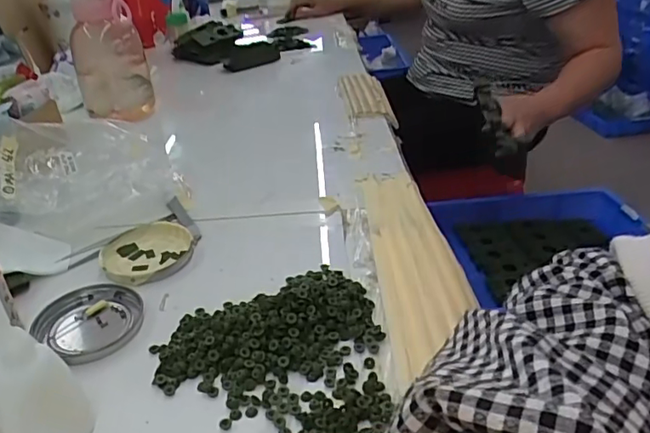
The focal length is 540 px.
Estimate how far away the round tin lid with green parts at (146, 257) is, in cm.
47.9
